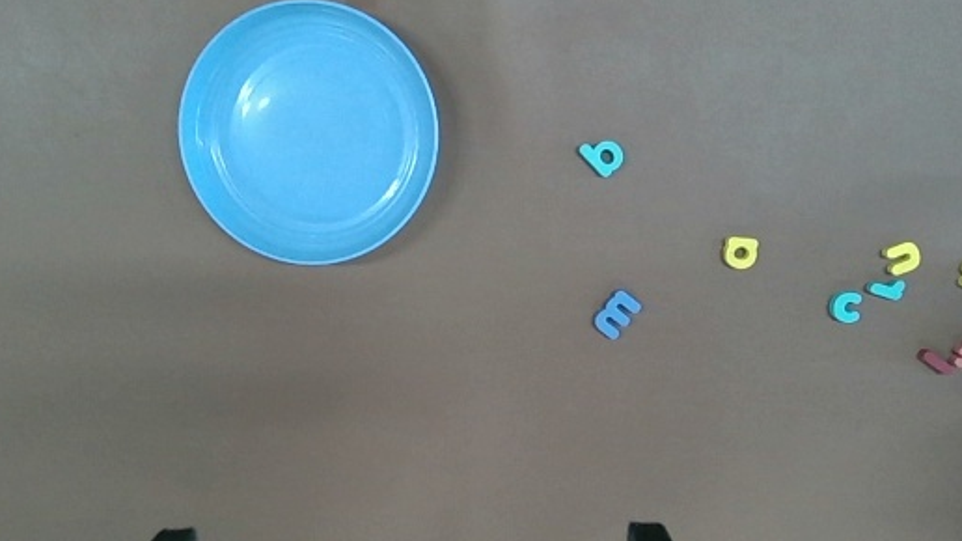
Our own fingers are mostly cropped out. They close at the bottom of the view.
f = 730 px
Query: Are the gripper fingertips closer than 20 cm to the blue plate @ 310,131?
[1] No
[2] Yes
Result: [1] No
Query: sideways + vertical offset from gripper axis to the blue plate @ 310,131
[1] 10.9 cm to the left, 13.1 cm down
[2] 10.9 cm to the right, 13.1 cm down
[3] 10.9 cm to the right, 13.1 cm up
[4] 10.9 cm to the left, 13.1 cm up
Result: [4] 10.9 cm to the left, 13.1 cm up
